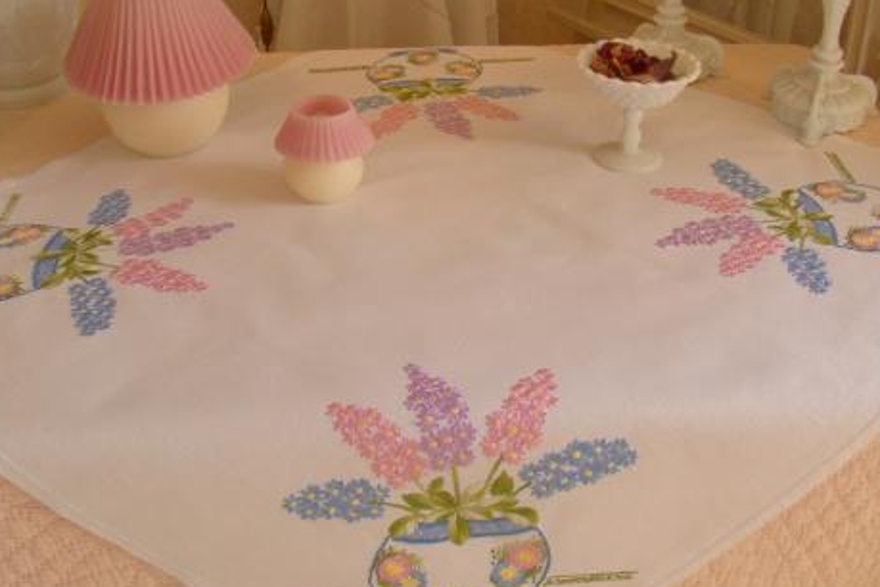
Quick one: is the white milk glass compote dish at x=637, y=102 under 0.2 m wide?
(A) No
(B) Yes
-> B
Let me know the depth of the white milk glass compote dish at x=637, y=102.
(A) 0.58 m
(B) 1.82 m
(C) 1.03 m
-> B
